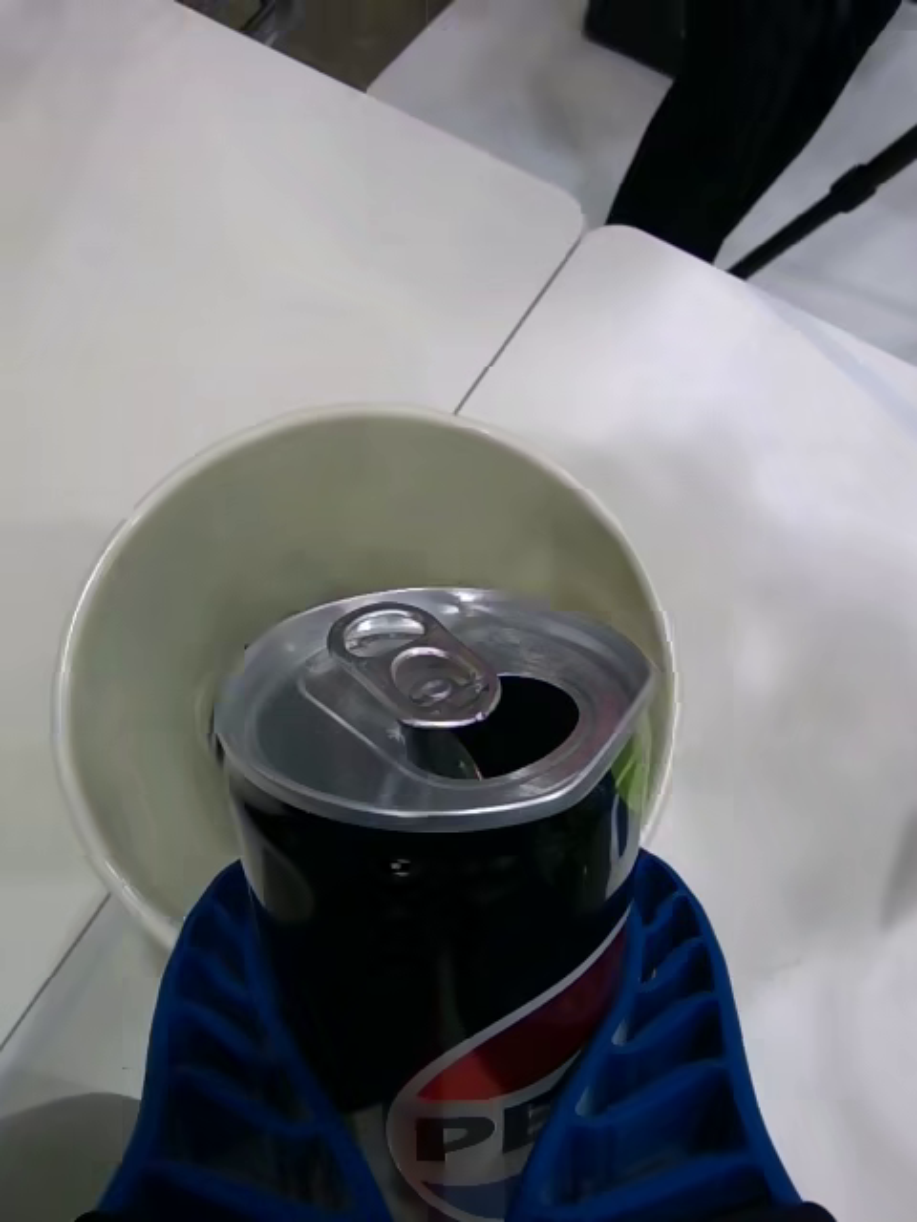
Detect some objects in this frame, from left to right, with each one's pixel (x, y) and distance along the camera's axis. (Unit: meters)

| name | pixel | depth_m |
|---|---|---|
| white bucket | [287, 516] | 0.323 |
| black tripod | [860, 182] | 1.095 |

